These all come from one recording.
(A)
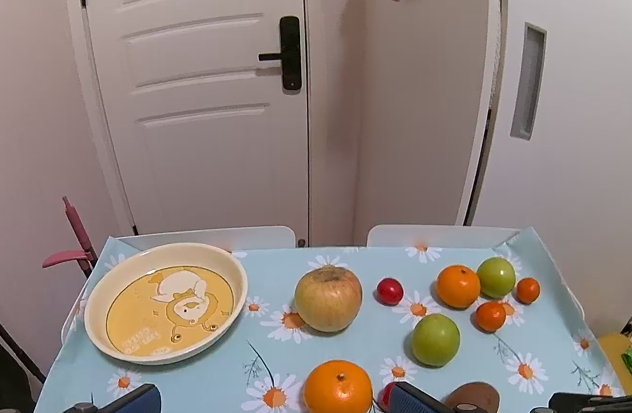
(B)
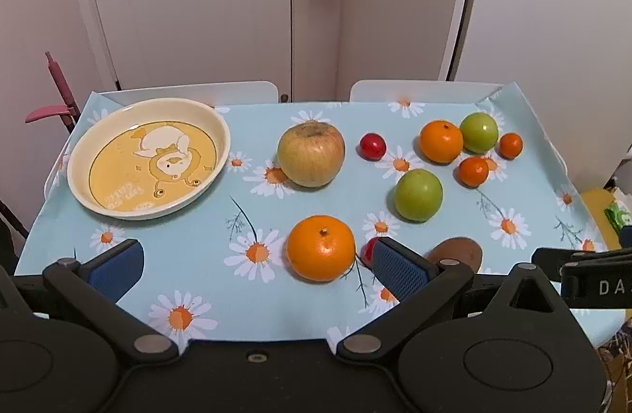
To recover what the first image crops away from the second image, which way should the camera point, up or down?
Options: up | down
down
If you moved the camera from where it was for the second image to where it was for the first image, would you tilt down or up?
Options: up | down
up
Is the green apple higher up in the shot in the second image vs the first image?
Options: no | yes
yes
